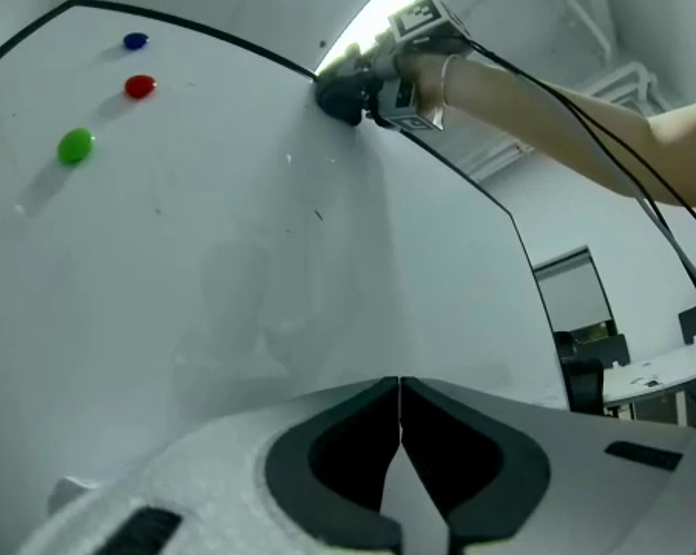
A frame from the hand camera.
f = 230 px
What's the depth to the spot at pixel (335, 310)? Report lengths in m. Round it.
0.19m.
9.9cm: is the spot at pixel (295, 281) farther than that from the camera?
Yes.
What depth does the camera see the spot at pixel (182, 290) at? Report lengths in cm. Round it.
13cm.
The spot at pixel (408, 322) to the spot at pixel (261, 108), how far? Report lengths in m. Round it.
0.28m.
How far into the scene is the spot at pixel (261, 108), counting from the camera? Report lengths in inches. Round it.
9in.
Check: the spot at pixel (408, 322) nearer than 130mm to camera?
No.
